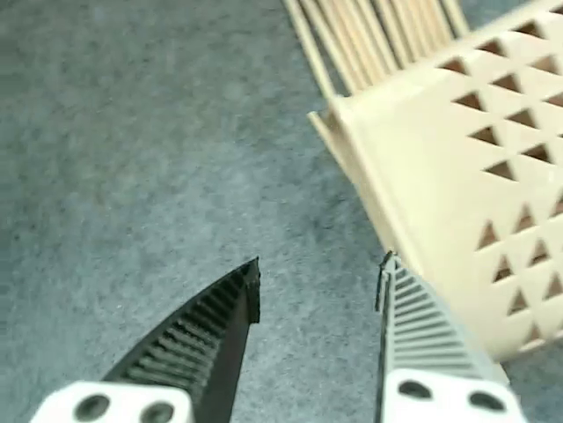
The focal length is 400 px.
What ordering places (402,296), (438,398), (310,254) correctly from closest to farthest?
(438,398)
(402,296)
(310,254)

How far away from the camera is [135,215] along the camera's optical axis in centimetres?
26.2

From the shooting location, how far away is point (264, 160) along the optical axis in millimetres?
252

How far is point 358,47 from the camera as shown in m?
0.242

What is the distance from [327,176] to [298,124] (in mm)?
37

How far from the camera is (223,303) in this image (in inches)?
4.16

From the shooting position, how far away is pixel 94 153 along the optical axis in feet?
0.864

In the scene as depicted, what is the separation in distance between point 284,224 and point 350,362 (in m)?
0.098

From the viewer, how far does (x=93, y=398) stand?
7.2 centimetres

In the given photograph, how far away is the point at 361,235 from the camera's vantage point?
0.817 feet

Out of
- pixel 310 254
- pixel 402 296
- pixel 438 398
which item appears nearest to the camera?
pixel 438 398

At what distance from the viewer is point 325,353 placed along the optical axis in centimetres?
25.7

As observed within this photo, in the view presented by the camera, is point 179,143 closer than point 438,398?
No

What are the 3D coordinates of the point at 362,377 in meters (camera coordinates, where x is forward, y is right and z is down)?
(0.255, 0.053, 0.105)

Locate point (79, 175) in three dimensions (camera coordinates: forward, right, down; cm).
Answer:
(26.5, -13.3, -2.5)

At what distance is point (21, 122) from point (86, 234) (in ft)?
0.291

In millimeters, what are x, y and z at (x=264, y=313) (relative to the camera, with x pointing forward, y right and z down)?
(259, -10, 65)

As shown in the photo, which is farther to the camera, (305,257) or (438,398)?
(305,257)

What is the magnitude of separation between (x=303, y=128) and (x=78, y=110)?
0.489 ft

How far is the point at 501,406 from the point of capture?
0.071 m

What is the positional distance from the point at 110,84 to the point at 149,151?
0.051 meters

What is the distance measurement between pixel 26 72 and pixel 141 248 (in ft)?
0.465

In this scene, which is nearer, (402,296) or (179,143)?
(402,296)
